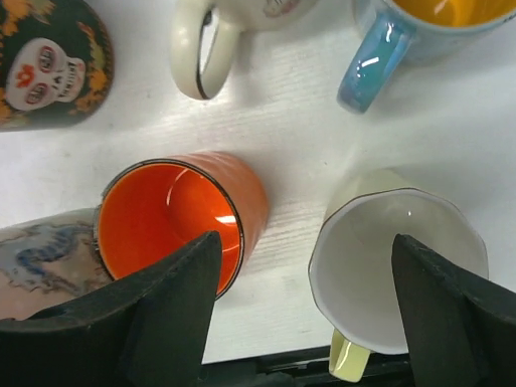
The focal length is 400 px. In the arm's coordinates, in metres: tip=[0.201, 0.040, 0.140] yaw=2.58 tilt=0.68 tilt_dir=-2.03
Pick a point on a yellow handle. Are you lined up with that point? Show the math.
Yellow handle: pixel (348, 357)
Spot straight below the gripper: (324, 178)
Offset right in the image ≈ 0.018 m
Offset up in the image ≈ -0.080 m
Image right, in the arm's axes = (cos(yaw), sin(yaw)) = (cos(2.58), sin(2.58)) = (-0.846, 0.533)
Image up, in the arm's axes = (-sin(yaw), cos(yaw)) = (-0.533, -0.846)
Move = offset right · image right + offset up · image up = 0.018 · (-0.846, 0.533) + (-0.080) · (-0.533, -0.846) = (0.027, 0.077) m
Target = tip + move = (0.201, 0.040) + (0.027, 0.077) = (0.228, 0.117) m
Distance to move = √(0.027² + 0.077²) = 0.082 m
Lined up (within 0.02 m)? 0.082 ≥ 0.02, so no
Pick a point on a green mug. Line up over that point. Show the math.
Green mug: pixel (52, 50)
Spot straight below the gripper: (324, 178)
Offset right in the image ≈ -0.153 m
Offset up in the image ≈ 0.081 m
Image right, in the arm's axes = (cos(yaw), sin(yaw)) = (cos(2.58), sin(2.58)) = (-0.846, 0.533)
Image up, in the arm's axes = (-sin(yaw), cos(yaw)) = (-0.533, -0.846)
Move = offset right · image right + offset up · image up = -0.153 · (-0.846, 0.533) + 0.081 · (-0.533, -0.846) = (0.086, -0.150) m
Target = tip + move = (0.201, 0.040) + (0.086, -0.150) = (0.287, -0.110) m
Distance to move = √(0.086² + (-0.150)²) = 0.173 m
Lined up before the move (within 0.02 m)? 0.173 ≥ 0.02, so no
